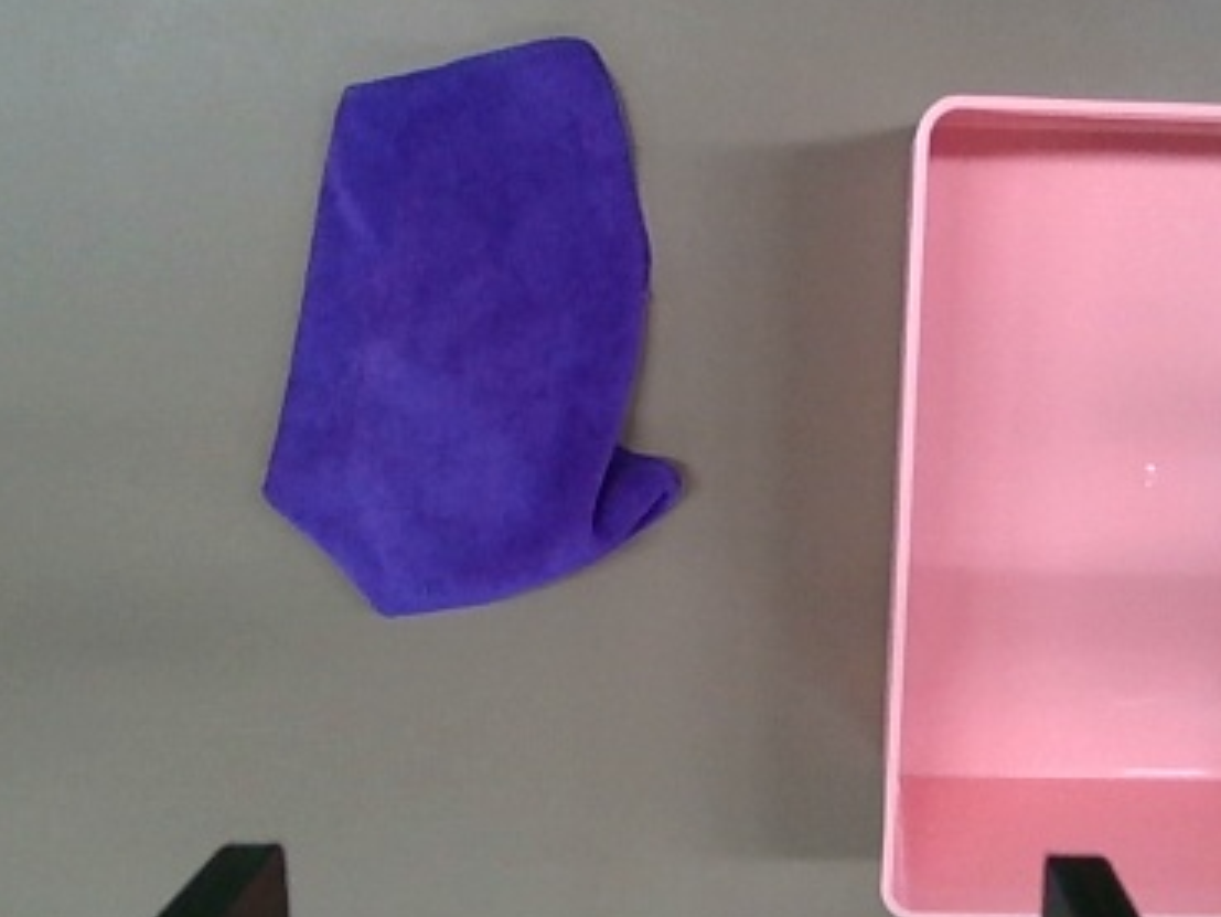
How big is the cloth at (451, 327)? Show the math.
True size ≈ 23.2 cm
Edge pixels: (415, 75), (490, 599)
Size in pixels = √((490 - 415)² + (599 - 75)²) = 529 px
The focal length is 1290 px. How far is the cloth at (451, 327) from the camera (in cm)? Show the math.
Distance from the camera = focal length · true size / size in pixels = 1290 · 23.2 / 529 = 56.6 cm
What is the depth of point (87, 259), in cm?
55.3
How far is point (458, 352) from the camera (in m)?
0.556
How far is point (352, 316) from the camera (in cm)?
55.5
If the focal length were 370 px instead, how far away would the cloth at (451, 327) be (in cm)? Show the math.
Distance from the camera = focal length · true size / size in pixels = 370 · 23.2 / 529 = 16.2 cm
